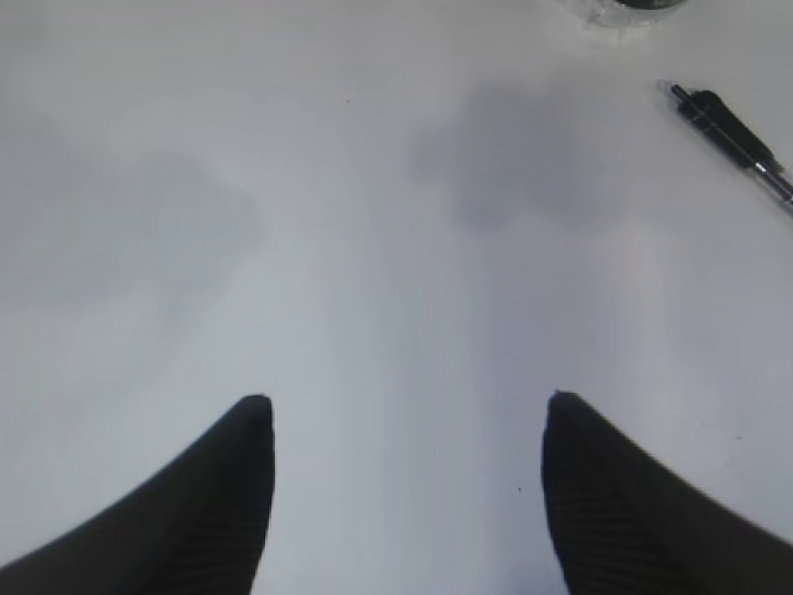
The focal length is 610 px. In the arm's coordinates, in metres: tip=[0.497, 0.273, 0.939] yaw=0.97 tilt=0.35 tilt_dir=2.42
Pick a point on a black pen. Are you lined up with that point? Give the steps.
Black pen: pixel (703, 108)
Going straight down, the gripper lands at: (387, 338)
Error right in the picture ~ 0.145 m
Error up in the picture ~ 0.108 m
Picture right, in the arm's axes = (cos(yaw), sin(yaw)) = (cos(0.97), sin(0.97)) = (0.565, 0.825)
Picture up, in the arm's axes = (-sin(yaw), cos(yaw)) = (-0.825, 0.565)
Move = error right * picture right + error up * picture up = 0.145 * (0.565, 0.825) + 0.108 * (-0.825, 0.565) = (-0.007, 0.181) m
Target = tip + move = (0.497, 0.273) + (-0.007, 0.181) = (0.490, 0.454) m
Length of the move = sqrt((-0.007)**2 + 0.181**2) = 0.181 m
Lined up (within 0.02 m)? 0.181 >= 0.02, so no
